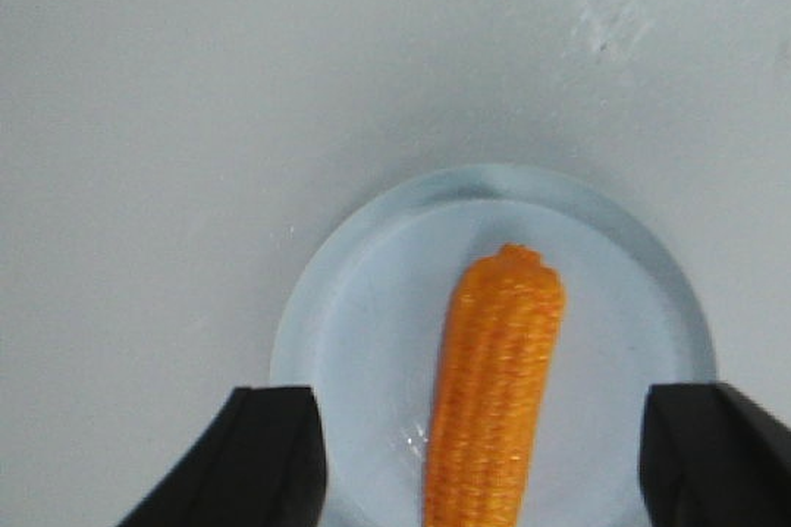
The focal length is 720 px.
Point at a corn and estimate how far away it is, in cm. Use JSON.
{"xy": [507, 303], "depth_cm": 26.8}
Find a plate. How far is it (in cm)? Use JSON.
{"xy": [360, 329], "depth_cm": 31.5}
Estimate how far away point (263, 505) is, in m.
0.085
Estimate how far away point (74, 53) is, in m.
0.334
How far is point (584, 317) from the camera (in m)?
0.309
